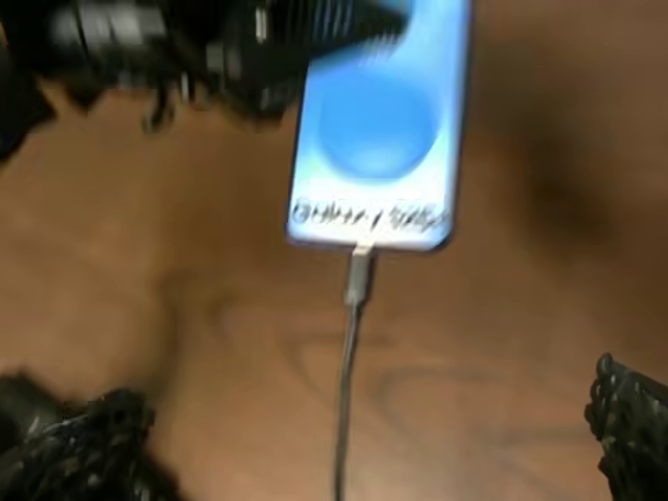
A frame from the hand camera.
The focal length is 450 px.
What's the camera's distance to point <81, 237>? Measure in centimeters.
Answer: Point <81, 237> sits about 63.7 cm away.
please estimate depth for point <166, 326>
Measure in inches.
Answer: That's 20.0 in.
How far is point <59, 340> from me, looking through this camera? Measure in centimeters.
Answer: Close to 56.9 cm.
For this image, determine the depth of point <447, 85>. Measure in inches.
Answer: About 7.9 in from the camera.
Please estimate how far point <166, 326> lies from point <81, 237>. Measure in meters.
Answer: Just about 0.234 m.
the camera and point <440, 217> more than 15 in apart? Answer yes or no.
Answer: No
